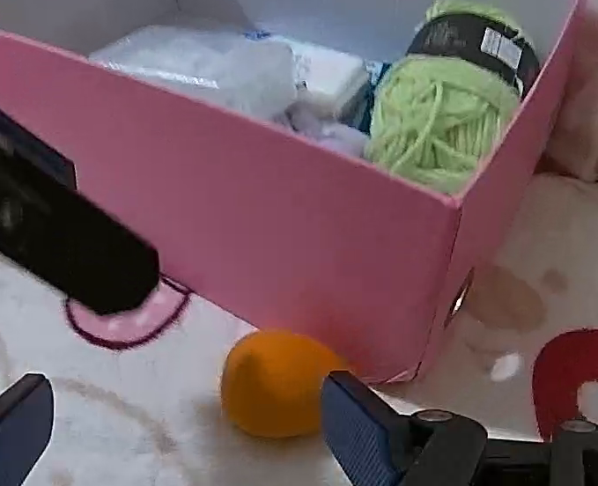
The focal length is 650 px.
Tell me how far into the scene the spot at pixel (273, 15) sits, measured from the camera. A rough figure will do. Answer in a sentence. As far as I can tell, the spot at pixel (273, 15) is 42 cm from the camera.
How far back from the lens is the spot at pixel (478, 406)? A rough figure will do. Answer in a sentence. From the viewpoint of this photo, the spot at pixel (478, 406) is 25 cm away.
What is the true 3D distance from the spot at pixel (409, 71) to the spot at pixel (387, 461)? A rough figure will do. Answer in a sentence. The spot at pixel (409, 71) and the spot at pixel (387, 461) are 22 cm apart.
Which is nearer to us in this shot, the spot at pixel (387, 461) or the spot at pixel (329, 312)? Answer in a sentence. Of the spot at pixel (387, 461) and the spot at pixel (329, 312), nearest the camera position is the spot at pixel (387, 461).
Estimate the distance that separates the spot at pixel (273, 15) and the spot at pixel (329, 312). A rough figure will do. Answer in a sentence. The distance of the spot at pixel (273, 15) from the spot at pixel (329, 312) is about 25 cm.
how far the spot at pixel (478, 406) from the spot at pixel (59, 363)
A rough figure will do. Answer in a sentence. From the spot at pixel (478, 406) to the spot at pixel (59, 363) it is 17 cm.
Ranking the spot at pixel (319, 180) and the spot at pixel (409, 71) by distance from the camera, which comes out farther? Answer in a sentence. In this photo, of the spot at pixel (319, 180) and the spot at pixel (409, 71), the more distant one is the spot at pixel (409, 71).
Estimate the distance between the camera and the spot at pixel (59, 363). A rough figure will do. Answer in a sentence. The spot at pixel (59, 363) lies at roughly 26 cm from the camera.
